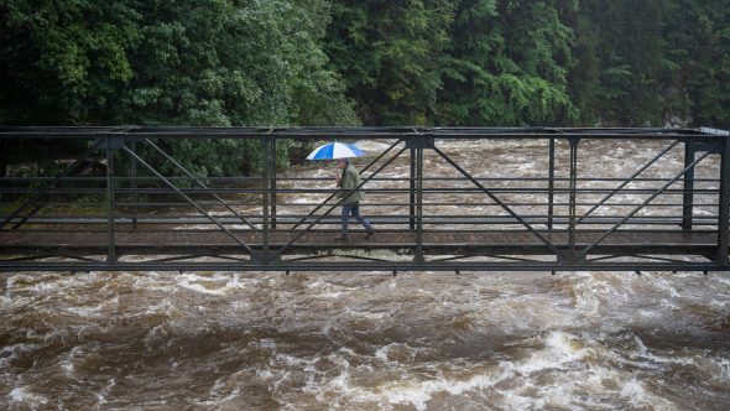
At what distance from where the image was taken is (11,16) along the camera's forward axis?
22.6 metres

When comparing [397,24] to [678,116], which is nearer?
[397,24]

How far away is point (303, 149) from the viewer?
121ft

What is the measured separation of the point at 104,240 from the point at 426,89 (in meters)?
33.8

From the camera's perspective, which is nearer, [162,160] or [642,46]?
[162,160]

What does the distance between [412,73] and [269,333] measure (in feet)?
106

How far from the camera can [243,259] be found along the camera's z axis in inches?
583

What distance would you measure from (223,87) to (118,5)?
3.82 m

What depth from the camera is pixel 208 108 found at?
27178 millimetres

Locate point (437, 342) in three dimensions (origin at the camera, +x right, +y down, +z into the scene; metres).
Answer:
(1.18, 2.23, 15.61)

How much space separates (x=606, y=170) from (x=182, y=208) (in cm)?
1463

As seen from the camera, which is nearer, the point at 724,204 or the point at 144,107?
the point at 724,204

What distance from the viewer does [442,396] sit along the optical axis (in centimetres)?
1324

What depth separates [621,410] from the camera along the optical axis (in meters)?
12.8

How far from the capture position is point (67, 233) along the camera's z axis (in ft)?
51.1

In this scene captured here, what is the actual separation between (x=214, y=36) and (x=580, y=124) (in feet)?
105

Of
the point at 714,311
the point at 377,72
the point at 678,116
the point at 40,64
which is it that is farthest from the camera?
the point at 678,116

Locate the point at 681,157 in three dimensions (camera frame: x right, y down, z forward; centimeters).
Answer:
(1210, -182, 3669)

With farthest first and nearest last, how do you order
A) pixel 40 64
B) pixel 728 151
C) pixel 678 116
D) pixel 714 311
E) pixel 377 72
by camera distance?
pixel 678 116, pixel 377 72, pixel 40 64, pixel 714 311, pixel 728 151

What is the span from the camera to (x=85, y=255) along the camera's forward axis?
14543mm

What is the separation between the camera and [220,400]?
13173 mm

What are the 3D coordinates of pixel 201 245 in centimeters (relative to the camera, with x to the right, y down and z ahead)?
(-248, 61, 1450)

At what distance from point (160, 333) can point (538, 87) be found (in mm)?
37871
